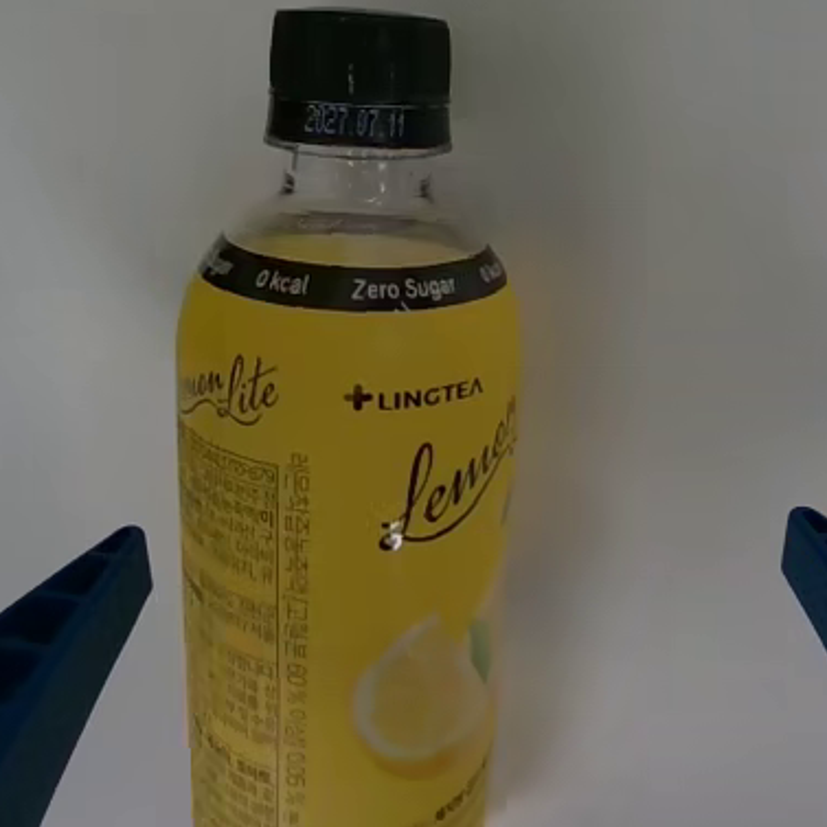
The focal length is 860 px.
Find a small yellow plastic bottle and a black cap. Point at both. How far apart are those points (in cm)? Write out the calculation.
Small yellow plastic bottle: at (354, 578), depth ≈ 14.0 cm
Black cap: at (360, 80), depth ≈ 13.7 cm
Gap across the image ≈ 8.0 cm
Depth gap = 14.0 - 13.7 = 0.3 cm
Total distance = sqrt(gap across the image^2 + depth gap^2) = sqrt(8.0^2 + 0.3^2) = 8.0 cm
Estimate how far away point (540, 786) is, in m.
0.212
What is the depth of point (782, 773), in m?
0.188
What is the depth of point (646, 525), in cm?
18.5
